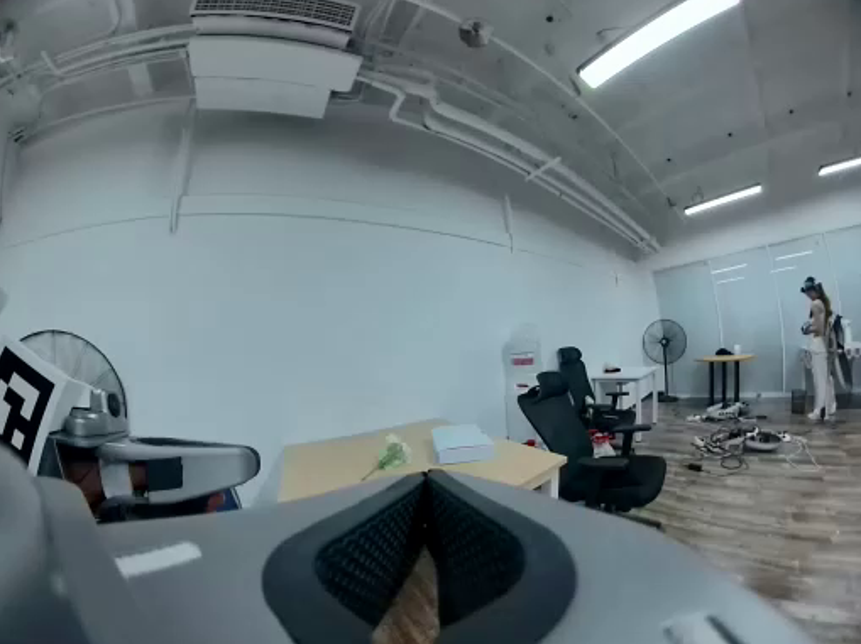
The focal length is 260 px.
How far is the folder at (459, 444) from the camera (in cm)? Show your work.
Real size ≈ 25.3 cm
Endpoints: (432, 444), (493, 444)
Size in the image = 493 - 432 = 61 px
Distance = focal length × real size / size in the image = 260 × 25.3 / 61 = 107.8 cm
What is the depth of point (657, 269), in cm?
376.8
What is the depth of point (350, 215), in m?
1.58
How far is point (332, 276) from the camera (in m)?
1.50
